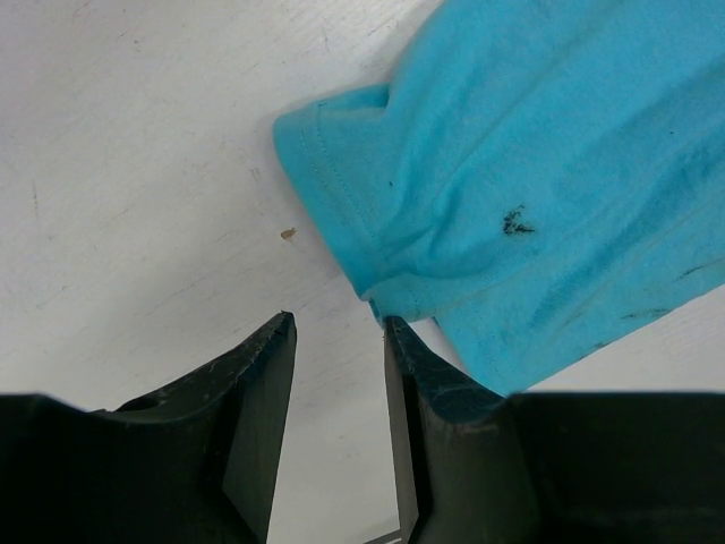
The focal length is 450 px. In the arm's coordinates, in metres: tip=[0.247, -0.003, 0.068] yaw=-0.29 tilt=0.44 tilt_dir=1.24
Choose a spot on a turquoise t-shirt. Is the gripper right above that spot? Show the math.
Turquoise t-shirt: pixel (510, 193)
Going straight down, the gripper lands at: (340, 271)
Offset right in the image: about 0.065 m
Offset up in the image: about 0.035 m
Image right, in the arm's axes = (cos(yaw), sin(yaw)) = (cos(-0.29), sin(-0.29)) = (0.958, -0.286)
Image up, in the arm's axes = (-sin(yaw), cos(yaw)) = (0.286, 0.958)
Move = offset right * image right + offset up * image up = 0.065 * (0.958, -0.286) + 0.035 * (0.286, 0.958) = (0.072, 0.015) m
Goal = tip + move = (0.247, -0.003) + (0.072, 0.015) = (0.319, 0.012) m
Length of the move = sqrt(0.072^2 + 0.015^2) = 0.074 m
Lined up (within 0.02 m)? 0.074 >= 0.02, so no
